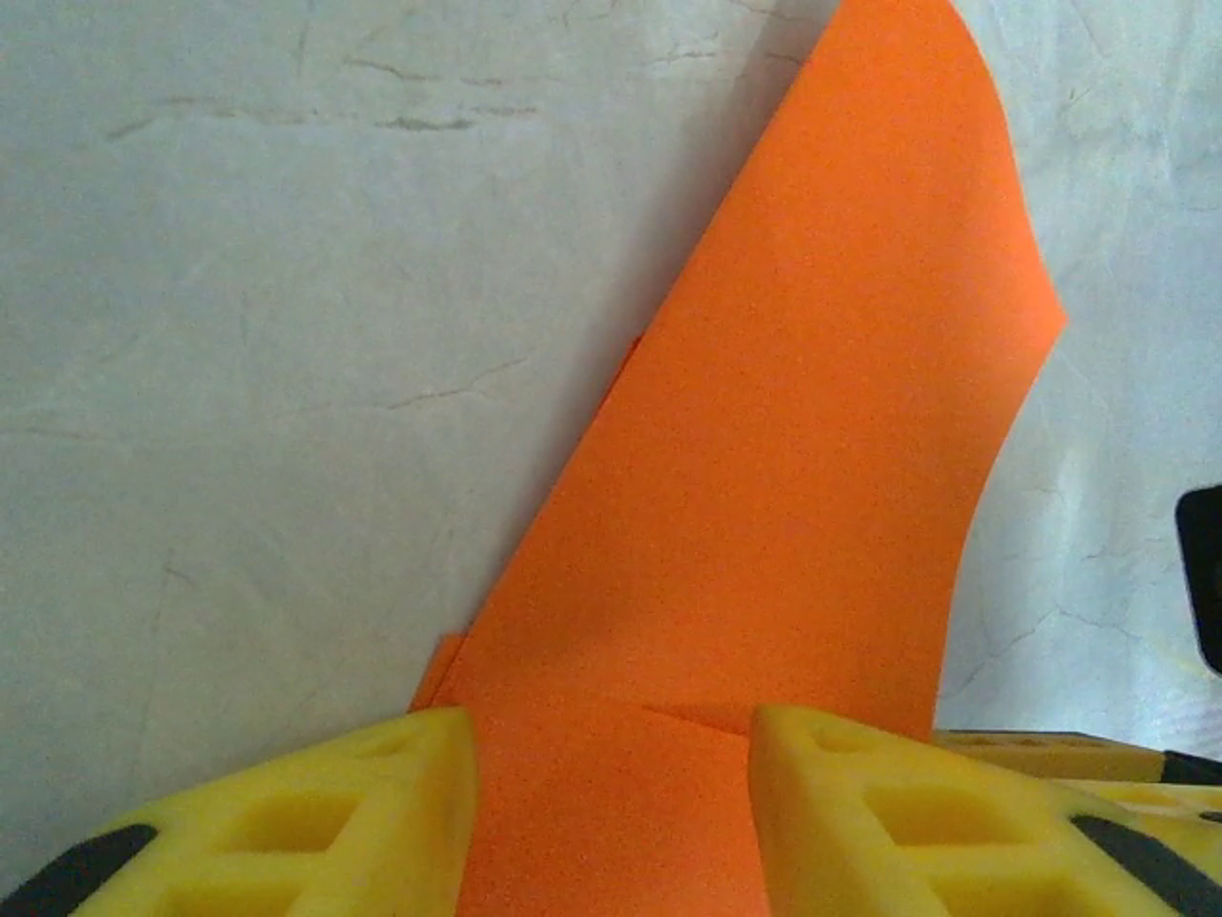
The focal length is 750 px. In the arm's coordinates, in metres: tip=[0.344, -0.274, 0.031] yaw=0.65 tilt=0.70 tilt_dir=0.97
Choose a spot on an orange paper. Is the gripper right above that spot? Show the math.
Orange paper: at (749, 533)
Spot straight below the gripper: (563, 712)
Gap right in the picture: about 0.035 m
Gap up in the picture: about 0.018 m
Picture right, in the arm's axes = (cos(yaw), sin(yaw)) = (cos(0.65), sin(0.65)) = (0.796, 0.605)
Picture up, in the arm's axes = (-sin(yaw), cos(yaw)) = (-0.605, 0.796)
Move = gap right * picture right + gap up * picture up = 0.035 * (0.796, 0.605) + 0.018 * (-0.605, 0.796) = (0.017, 0.036) m
Target = tip + move = (0.344, -0.274) + (0.017, 0.036) = (0.361, -0.238) m
Length of the move = sqrt(0.017^2 + 0.036^2) = 0.040 m
Lined up (within 0.02 m)? 0.040 >= 0.02, so no
